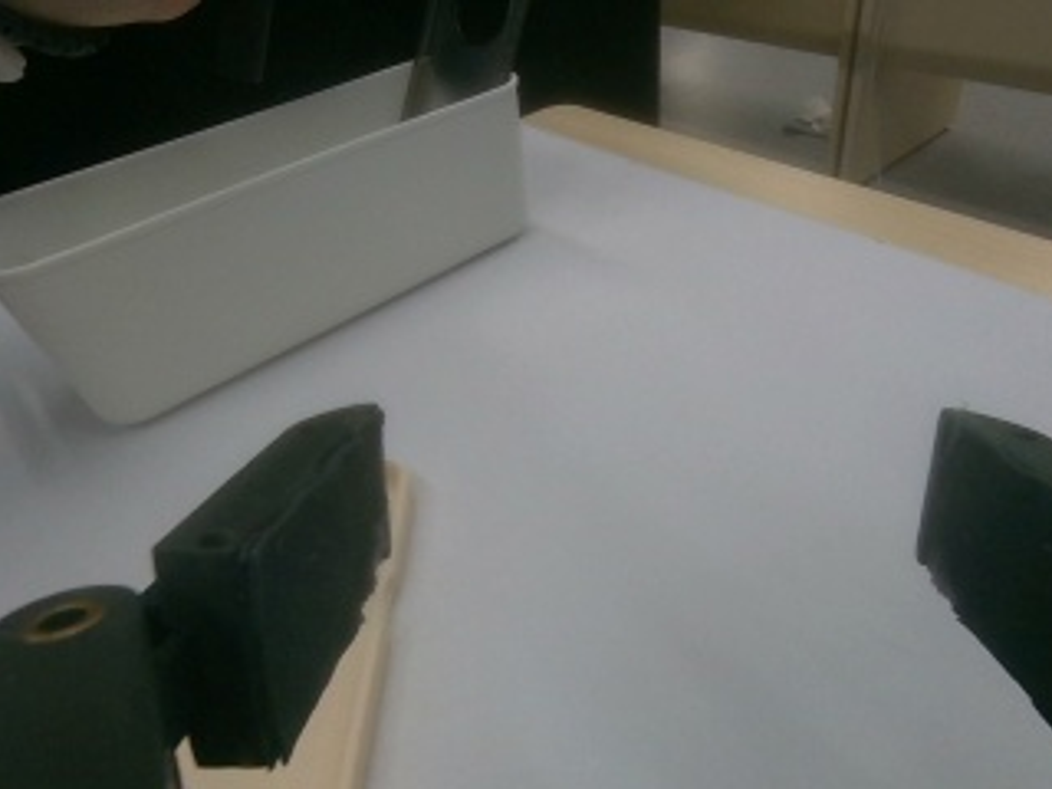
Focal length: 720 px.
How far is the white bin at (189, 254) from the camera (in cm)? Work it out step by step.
True size ≈ 25.7 cm
Opposite edges: (22, 325), (521, 158)
Size in the image = √((521 - 22)² + (325 - 158)²) = 526 px
Depth = focal length × true size / size in the image = 720 × 25.7 / 526 = 35.2 cm
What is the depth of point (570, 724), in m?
0.221
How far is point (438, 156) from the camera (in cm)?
38.3
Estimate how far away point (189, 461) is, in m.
0.328
